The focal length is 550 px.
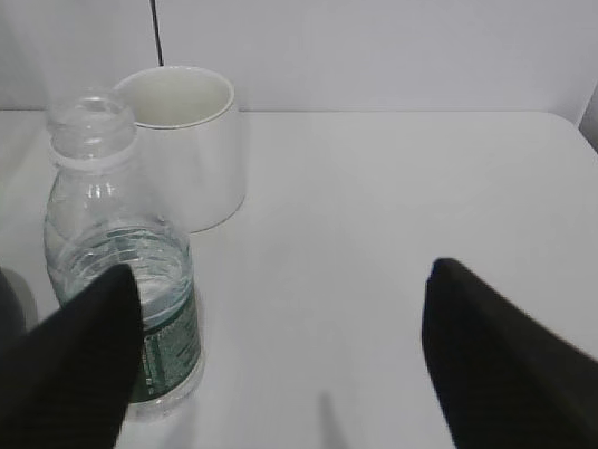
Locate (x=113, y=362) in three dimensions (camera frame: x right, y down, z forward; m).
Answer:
(-0.035, 0.026, 0.105)

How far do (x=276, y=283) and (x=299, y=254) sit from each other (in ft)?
0.097

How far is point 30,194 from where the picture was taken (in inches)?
16.07

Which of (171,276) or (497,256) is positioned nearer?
(171,276)

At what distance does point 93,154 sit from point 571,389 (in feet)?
0.514

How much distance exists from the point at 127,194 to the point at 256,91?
0.311 metres

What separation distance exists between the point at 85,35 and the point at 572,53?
0.414m

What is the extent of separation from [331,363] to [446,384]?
19.9 centimetres

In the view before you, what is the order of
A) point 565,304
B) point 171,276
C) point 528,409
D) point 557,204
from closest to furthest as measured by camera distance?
point 528,409 → point 171,276 → point 565,304 → point 557,204

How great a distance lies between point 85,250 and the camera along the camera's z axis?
0.668 feet

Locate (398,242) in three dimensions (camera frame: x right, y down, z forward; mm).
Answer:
(68, 12, 373)

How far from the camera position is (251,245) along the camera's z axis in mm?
369

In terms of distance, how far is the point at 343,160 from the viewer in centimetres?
44.4

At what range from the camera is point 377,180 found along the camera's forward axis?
1.391 feet

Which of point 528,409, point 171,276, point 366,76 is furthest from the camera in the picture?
point 366,76

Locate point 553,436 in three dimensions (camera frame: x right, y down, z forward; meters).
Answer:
(0.031, 0.026, 0.069)

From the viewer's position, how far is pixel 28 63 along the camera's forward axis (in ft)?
1.539

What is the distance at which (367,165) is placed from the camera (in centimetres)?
43.8

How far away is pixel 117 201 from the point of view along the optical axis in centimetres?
20.0

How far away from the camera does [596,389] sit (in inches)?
2.89

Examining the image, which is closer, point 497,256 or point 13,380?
point 13,380

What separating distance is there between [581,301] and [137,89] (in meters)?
0.315

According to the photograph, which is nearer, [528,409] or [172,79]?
[528,409]
